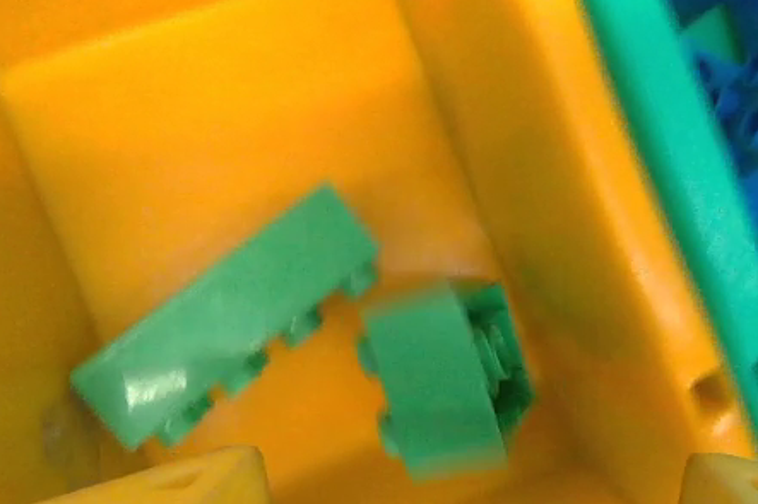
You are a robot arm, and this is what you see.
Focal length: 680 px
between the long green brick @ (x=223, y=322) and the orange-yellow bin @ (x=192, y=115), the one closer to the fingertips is the long green brick.
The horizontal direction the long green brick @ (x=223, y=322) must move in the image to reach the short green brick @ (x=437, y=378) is right.
